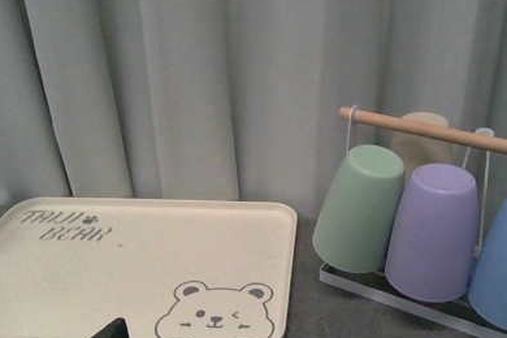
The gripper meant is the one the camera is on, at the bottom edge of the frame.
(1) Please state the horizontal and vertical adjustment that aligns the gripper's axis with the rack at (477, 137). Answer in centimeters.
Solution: right 17.0, down 11.2
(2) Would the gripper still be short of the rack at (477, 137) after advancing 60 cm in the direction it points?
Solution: no
